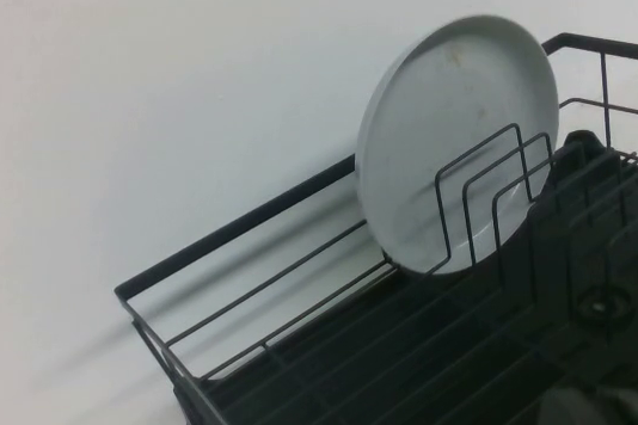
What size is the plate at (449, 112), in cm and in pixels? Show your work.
Actual size ≈ 18.4 cm
Opposite edges: (414, 270), (498, 17)
Size in pixels = √((498 − 414)² + (270 − 17)²) = 267 px
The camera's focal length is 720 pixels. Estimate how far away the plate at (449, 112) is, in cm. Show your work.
Depth = focal length × actual size ÷ size in pixels = 720 × 18.4 ÷ 267 = 49.6 cm
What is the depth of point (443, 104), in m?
0.516
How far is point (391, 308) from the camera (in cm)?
54.8
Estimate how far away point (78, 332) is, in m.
0.531
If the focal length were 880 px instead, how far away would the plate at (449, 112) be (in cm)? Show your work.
Depth = focal length × actual size ÷ size in pixels = 880 × 18.4 ÷ 267 = 60.6 cm
